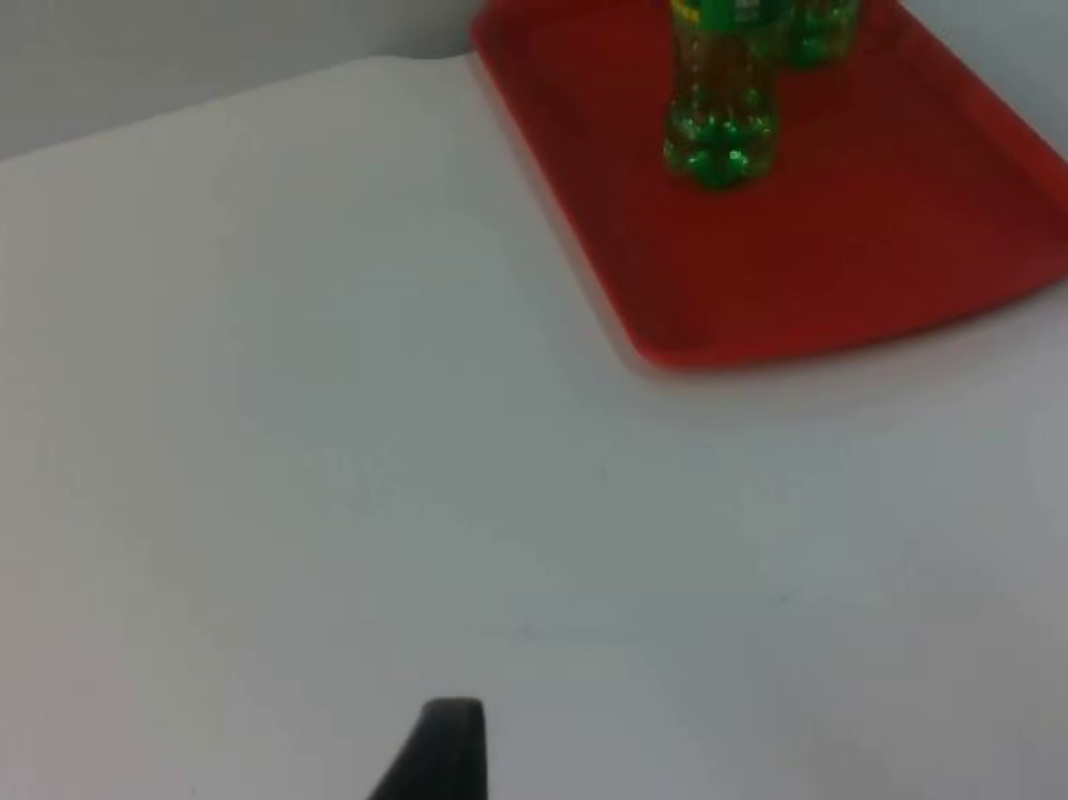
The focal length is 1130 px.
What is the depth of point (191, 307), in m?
0.60
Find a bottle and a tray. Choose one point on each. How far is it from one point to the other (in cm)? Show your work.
Bottle: at (727, 41), depth ≈ 55.7 cm
Tray: at (911, 211), depth ≈ 60.1 cm
Gap across the image ≈ 12.8 cm
Depth gap = 60.1 - 55.7 = 4.4 cm
Straight-line distance = √(gap across the image² + depth gap²) = √(12.8² + 4.4²) = 13.5 cm
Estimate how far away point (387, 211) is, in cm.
63.8
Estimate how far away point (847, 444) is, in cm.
50.9
